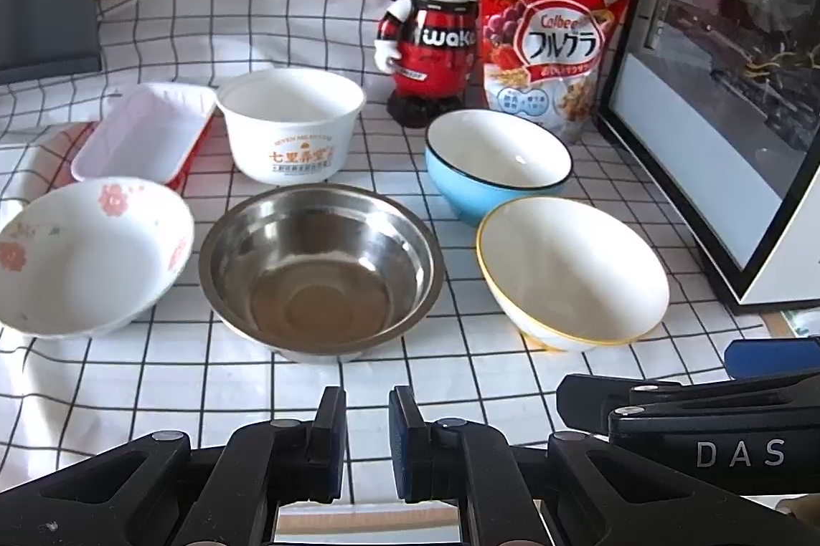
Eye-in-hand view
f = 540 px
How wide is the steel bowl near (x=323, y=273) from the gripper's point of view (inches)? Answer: roughly 6.7 inches
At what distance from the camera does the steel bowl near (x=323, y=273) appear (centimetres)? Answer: roughly 44.2 centimetres
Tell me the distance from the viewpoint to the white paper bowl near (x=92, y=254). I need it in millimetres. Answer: roughly 444 millimetres
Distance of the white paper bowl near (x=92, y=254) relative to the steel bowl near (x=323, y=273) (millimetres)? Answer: roughly 213 millimetres
